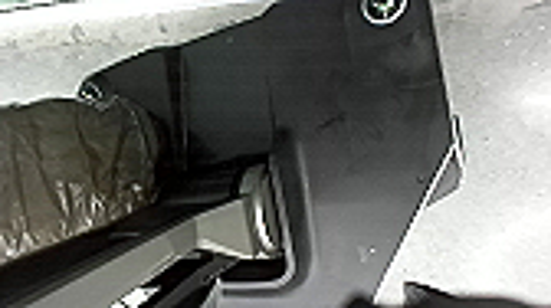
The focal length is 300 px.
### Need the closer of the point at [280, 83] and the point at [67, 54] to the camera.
point at [280, 83]

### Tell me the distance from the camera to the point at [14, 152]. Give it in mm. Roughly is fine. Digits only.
307

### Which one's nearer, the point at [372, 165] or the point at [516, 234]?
point at [372, 165]

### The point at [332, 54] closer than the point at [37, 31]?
yes

